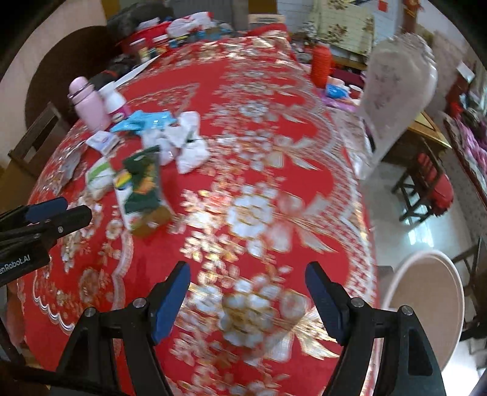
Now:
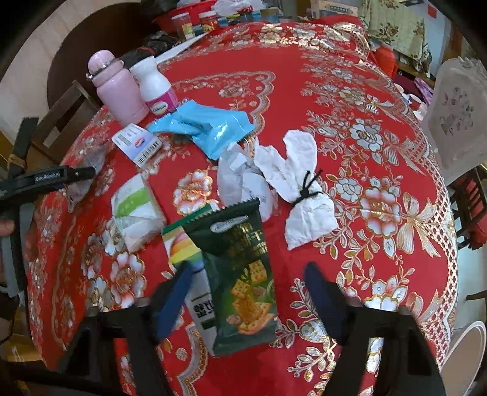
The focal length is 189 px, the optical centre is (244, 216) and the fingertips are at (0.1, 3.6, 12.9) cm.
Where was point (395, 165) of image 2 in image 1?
[273, 121]
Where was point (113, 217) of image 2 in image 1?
[86, 185]
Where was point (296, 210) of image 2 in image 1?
[182, 150]
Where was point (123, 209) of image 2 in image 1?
[92, 175]
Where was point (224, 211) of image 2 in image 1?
[141, 152]
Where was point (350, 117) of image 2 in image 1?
[245, 101]
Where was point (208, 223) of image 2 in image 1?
[133, 158]
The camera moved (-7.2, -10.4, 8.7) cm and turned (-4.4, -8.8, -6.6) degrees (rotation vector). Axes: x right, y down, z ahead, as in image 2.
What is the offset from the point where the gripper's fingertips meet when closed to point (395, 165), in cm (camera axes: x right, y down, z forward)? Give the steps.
In image 1: (273, 121)
Lens distortion: too large to triangulate
Depth by eye: about 16.3 cm
Right of the camera: about 17.7 cm
Down from the camera: about -5.9 cm
Offset = (right, down, depth) - fingertips = (17.7, -5.9, 16.3) - (0.1, 3.6, 12.9) = (17.6, -9.5, 3.4) cm
Between the fingers? no
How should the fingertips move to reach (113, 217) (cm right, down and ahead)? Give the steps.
In image 1: (86, 185)
Lens distortion: too large to triangulate
Depth by eye: about 17.6 cm
Right of the camera: about -14.8 cm
Down from the camera: about 0.2 cm
Offset = (right, down, depth) - fingertips = (-14.8, 0.2, 17.6) - (0.1, 3.6, 12.9) = (-14.9, -3.4, 4.7) cm
Between the fingers? no
